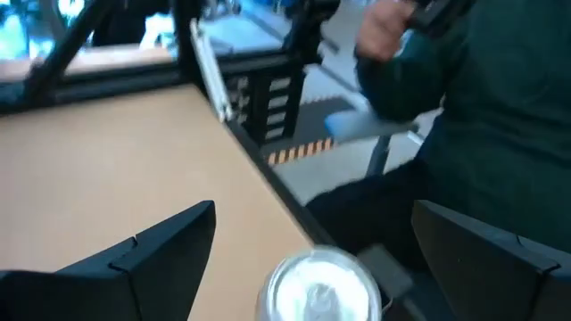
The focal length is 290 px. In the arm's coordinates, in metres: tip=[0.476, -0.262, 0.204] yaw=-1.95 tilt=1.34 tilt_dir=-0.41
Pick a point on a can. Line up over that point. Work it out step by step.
Can: pixel (319, 288)
Spot straight below the gripper: (297, 280)
Error right in the picture ≈ 0.010 m
Error up in the picture ≈ -0.003 m
Picture right, in the arm's axes = (cos(yaw), sin(yaw)) = (cos(-1.95), sin(-1.95)) = (-0.370, -0.929)
Picture up, in the arm's axes = (-sin(yaw), cos(yaw)) = (0.929, -0.370)
Move = error right × picture right + error up × picture up = 0.010 × (-0.370, -0.929) + (-0.003) × (0.929, -0.370) = (-0.006, -0.008) m
New position = tip + move = (0.476, -0.262) + (-0.006, -0.008) = (0.470, -0.270) m
Length of the move = √((-0.006)² + (-0.008)²) = 0.010 m
Lined up already (within 0.02 m)? 0.010 < 0.02, so yes
